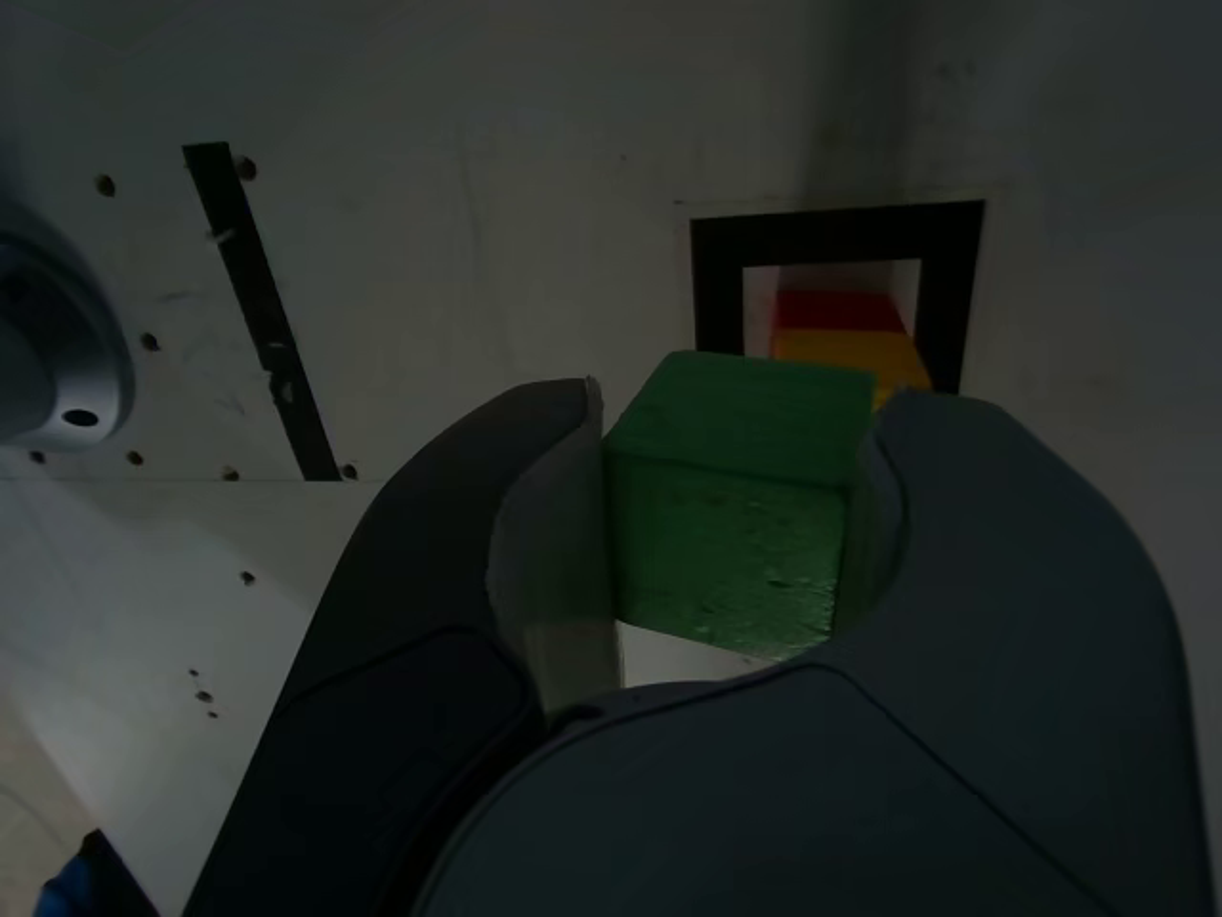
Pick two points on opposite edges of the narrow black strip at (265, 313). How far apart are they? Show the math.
Real size ≈ 15.0 cm
Edges: (203, 143), (327, 480)
Size in the image = √((327 − 203)² + (480 − 143)²) = 359 px
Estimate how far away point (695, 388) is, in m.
0.123
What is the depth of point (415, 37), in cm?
25.0
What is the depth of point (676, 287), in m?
0.278
